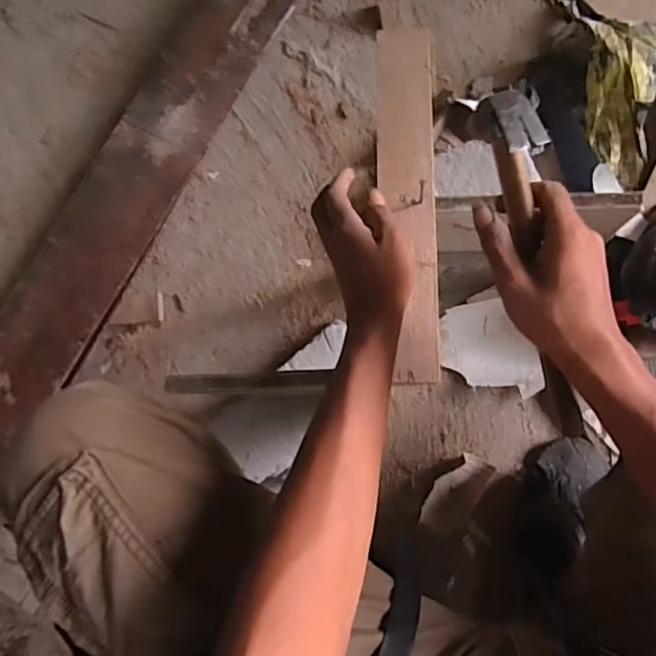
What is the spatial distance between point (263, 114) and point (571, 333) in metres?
0.58

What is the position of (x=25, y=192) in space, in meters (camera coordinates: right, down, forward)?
(-0.403, -0.189, 0.832)

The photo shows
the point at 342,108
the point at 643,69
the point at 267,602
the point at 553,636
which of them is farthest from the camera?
the point at 342,108

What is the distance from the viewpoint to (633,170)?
683 mm

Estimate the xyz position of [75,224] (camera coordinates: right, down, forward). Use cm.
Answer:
(-30.5, -13.2, 75.2)

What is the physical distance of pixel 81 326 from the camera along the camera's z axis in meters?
0.73

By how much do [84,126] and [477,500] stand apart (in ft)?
2.37

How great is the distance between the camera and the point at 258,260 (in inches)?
30.15

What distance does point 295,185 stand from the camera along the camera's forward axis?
755 mm

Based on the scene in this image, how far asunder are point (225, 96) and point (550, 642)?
69.8cm

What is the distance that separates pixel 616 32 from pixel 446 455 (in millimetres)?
578

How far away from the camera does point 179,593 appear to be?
438mm

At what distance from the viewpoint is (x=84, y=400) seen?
0.49 meters

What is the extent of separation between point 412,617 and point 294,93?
0.64 m

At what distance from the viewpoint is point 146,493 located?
459 mm

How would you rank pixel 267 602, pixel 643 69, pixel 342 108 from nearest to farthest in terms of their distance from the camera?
pixel 267 602 < pixel 643 69 < pixel 342 108

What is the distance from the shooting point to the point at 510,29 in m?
0.74

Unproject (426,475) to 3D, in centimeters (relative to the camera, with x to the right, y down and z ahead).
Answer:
(12.6, 18.0, 70.0)

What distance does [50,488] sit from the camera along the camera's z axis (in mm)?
461

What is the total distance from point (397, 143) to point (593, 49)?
344mm

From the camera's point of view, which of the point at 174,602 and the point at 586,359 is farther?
the point at 174,602

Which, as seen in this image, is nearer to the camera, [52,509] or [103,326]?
[52,509]

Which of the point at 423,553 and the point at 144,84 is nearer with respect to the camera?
the point at 423,553
